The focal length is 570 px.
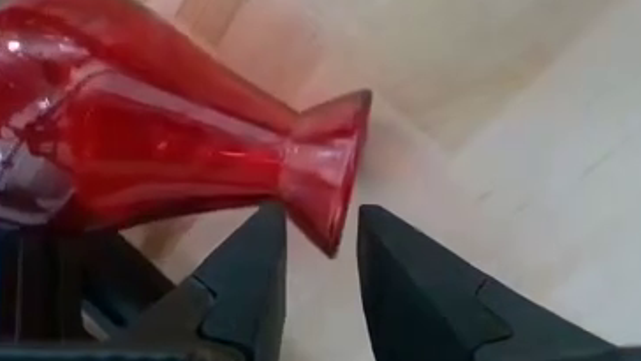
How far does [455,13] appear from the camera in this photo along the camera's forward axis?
0.475ft

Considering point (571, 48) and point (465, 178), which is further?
point (465, 178)

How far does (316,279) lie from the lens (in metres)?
0.192

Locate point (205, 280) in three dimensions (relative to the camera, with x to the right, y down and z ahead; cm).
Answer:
(-1.5, 1.3, 7.4)

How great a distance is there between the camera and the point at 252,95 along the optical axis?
0.134 m

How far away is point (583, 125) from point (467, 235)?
4.4 centimetres

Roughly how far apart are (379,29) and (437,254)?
3.32 inches

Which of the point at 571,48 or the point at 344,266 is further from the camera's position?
the point at 344,266

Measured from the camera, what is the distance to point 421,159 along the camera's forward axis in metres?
0.164

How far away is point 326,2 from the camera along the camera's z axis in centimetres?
15.4

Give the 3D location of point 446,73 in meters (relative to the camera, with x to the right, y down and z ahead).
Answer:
(0.033, -0.029, 0.152)

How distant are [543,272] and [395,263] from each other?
100mm

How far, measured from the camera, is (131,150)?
0.127 metres

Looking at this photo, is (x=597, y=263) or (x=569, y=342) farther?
(x=597, y=263)

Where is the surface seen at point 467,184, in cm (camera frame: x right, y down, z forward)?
(4.0, 0.1, 16.3)

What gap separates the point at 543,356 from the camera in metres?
0.059

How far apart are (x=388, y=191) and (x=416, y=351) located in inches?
3.81

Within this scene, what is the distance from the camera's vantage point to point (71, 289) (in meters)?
0.177

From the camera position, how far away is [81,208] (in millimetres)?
133

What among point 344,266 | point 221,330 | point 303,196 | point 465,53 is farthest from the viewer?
point 344,266

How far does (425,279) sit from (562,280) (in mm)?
105

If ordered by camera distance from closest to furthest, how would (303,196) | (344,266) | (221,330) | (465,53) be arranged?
(221,330), (303,196), (465,53), (344,266)

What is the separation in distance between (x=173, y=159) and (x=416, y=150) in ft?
0.230
